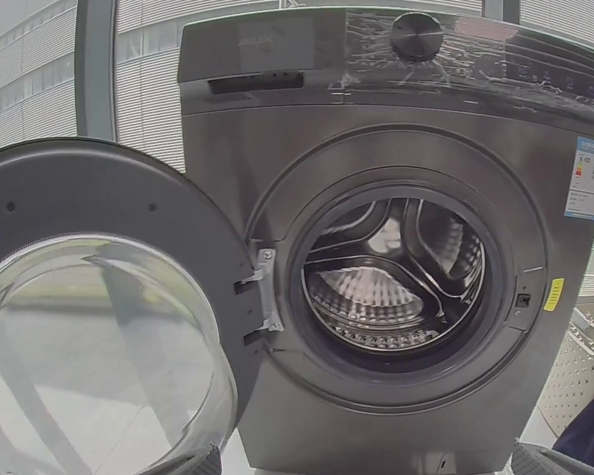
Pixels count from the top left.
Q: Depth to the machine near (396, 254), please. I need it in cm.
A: Roughly 66.1 centimetres
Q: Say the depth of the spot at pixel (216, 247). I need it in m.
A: Roughly 0.362 metres
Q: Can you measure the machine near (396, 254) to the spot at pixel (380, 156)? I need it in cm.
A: Roughly 33.8 centimetres
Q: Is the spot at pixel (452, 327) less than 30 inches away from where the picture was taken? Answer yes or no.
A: Yes
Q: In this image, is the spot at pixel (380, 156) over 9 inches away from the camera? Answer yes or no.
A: Yes
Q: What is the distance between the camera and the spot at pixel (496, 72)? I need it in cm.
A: Roughly 30.0 centimetres
